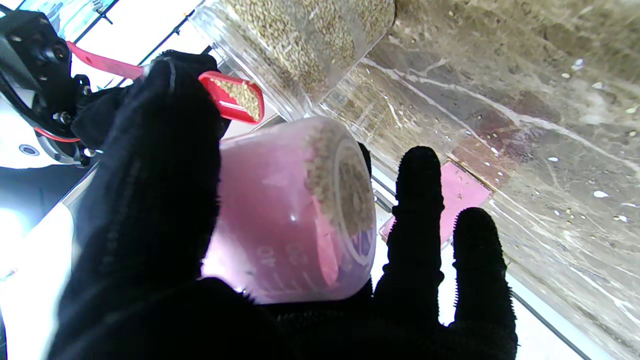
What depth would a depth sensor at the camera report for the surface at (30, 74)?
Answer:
About 18.0 cm.
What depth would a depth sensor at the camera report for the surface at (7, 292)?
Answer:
About 95.0 cm.
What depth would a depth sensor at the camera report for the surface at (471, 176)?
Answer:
About 26.2 cm.
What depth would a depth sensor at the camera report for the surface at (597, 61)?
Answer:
About 10.1 cm.
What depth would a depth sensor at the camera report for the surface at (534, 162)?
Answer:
About 17.6 cm.
